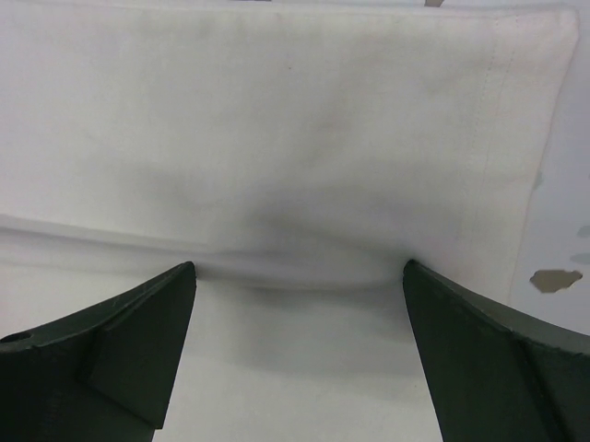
Input: I need to know which of point (100, 227) and point (86, 402) is farther from the camera.
Output: My answer is point (100, 227).
Input: How far apart, point to point, are point (377, 184) and point (100, 227)? In cm, please.
Output: My estimate is 12.1 cm.
Input: If I'm looking through this camera, how far away is point (377, 184)? In cm, please.
Output: Estimated at 13.9 cm.
Input: Point (225, 191) and point (453, 416): which is further from the camera?
Output: point (225, 191)
Input: Point (214, 20) vs point (82, 327): how much deeper into the scene is the first? In cm, please.
Output: Just about 5.0 cm.
